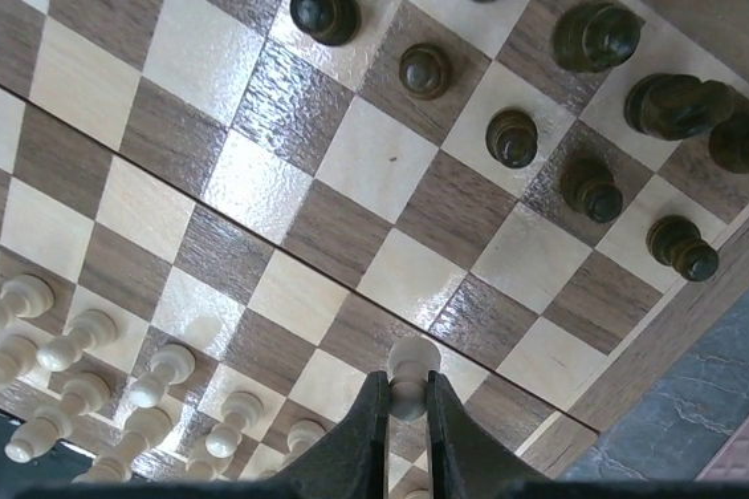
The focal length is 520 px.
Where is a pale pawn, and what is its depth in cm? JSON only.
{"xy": [86, 392], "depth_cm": 21.3}
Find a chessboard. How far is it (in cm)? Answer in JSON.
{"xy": [230, 185], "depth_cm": 17.4}
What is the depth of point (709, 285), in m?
0.175
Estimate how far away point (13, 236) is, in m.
0.191
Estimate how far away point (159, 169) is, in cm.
17.4
